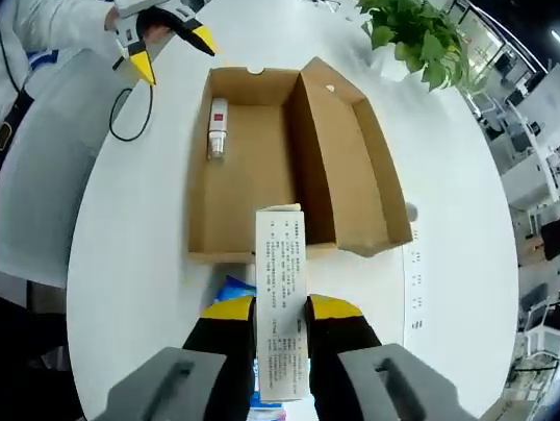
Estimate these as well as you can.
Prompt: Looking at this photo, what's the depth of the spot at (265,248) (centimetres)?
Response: 12.0 centimetres

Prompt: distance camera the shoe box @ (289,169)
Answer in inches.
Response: 13.5 inches

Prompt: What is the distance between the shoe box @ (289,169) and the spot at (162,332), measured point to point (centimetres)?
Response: 31.1 centimetres

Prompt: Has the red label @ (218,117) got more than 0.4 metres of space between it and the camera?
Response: no

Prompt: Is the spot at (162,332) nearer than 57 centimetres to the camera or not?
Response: yes

